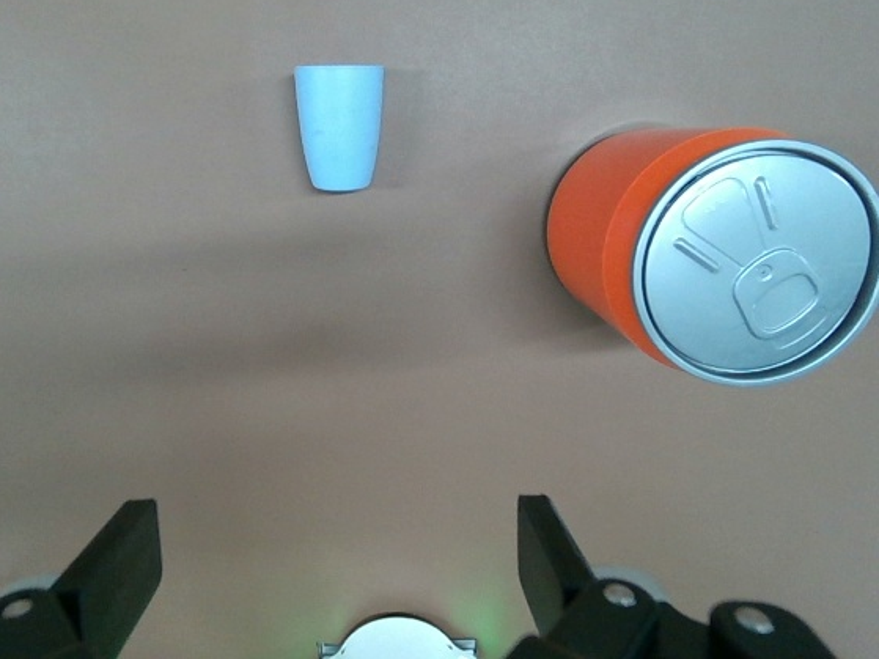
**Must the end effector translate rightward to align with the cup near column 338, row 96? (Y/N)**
N

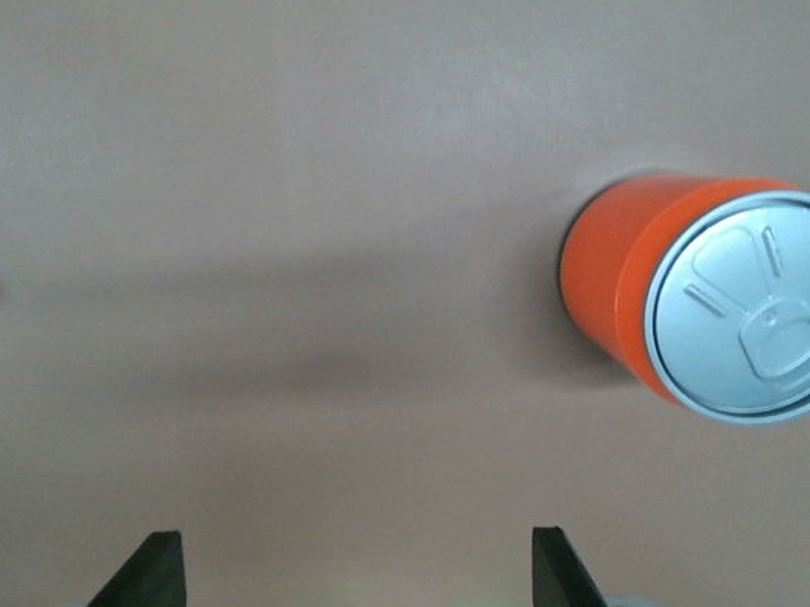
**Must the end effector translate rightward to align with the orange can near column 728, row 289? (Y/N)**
Y

